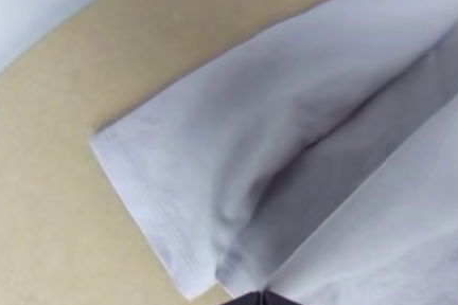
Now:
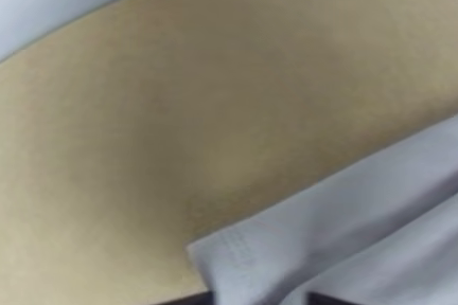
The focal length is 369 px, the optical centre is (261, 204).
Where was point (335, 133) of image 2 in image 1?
[170, 71]
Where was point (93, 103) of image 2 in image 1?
[48, 89]
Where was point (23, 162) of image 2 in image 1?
[15, 126]
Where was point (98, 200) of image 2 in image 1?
[53, 133]
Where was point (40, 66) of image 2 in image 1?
[19, 77]
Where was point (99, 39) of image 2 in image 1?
[47, 57]
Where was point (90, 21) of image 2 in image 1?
[42, 48]
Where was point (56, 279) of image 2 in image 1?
[34, 175]
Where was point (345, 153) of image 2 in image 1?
[176, 79]
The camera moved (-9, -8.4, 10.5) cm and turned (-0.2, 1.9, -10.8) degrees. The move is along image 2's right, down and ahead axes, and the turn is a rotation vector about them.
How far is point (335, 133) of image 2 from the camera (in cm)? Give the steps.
Match in image 1: (170, 71)
Lens distortion: too large to triangulate
Estimated depth: about 15.6 cm
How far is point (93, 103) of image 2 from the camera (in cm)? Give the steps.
Match in image 1: (48, 89)
Lens distortion: too large to triangulate
Estimated depth: about 14.6 cm
